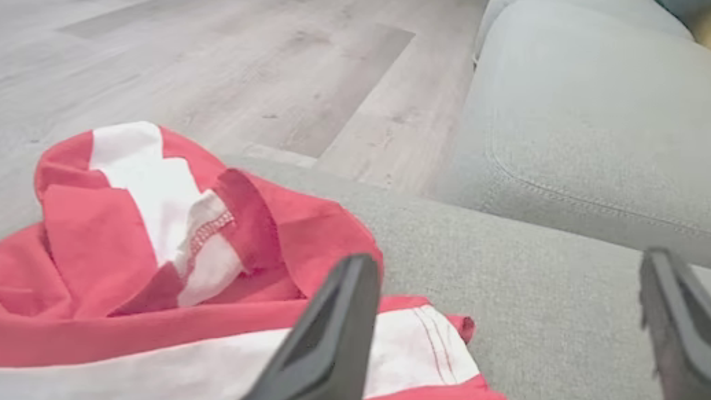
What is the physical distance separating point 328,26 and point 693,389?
2.29 metres

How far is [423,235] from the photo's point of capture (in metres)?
0.44

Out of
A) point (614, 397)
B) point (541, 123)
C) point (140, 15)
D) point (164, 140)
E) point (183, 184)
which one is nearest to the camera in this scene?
point (614, 397)

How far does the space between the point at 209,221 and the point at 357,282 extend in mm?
217

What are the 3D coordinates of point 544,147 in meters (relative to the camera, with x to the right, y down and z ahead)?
(0.197, -0.055, 0.684)

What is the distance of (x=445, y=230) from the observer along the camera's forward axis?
449 millimetres

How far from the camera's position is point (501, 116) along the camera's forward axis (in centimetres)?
77.7

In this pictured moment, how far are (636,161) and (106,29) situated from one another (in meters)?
1.50

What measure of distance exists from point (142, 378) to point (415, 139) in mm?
1322

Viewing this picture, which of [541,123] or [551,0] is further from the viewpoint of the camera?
[551,0]

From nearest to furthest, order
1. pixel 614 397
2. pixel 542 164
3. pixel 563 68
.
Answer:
1. pixel 614 397
2. pixel 542 164
3. pixel 563 68

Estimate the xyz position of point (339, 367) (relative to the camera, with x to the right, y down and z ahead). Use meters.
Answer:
(-0.002, 0.021, 0.085)

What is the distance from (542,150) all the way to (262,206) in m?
0.43

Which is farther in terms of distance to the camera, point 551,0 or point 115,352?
point 551,0

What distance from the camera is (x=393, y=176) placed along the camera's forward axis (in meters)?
1.35

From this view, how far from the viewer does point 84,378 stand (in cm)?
25.1

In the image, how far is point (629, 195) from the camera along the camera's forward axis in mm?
632

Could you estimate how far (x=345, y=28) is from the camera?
2.29m

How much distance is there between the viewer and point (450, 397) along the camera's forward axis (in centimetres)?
27.0

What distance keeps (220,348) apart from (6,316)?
7.0cm

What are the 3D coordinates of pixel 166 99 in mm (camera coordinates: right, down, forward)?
(-376, -205, 1495)

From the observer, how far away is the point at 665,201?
0.63 metres

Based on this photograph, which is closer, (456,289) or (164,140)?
(456,289)
